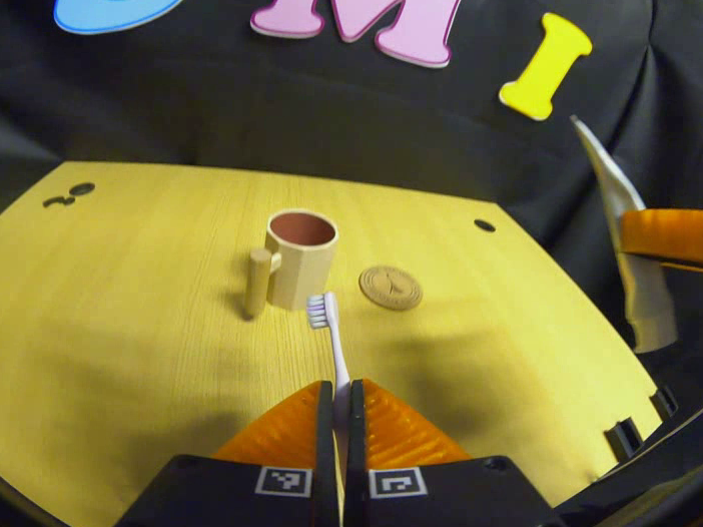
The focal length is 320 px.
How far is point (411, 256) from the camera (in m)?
0.490
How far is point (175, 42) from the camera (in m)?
0.367
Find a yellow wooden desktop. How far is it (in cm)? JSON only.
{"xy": [105, 347], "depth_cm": 22.8}
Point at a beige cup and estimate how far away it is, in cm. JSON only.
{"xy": [301, 256], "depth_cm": 29.4}
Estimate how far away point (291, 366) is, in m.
0.280
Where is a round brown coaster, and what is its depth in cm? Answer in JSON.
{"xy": [391, 288], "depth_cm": 41.3}
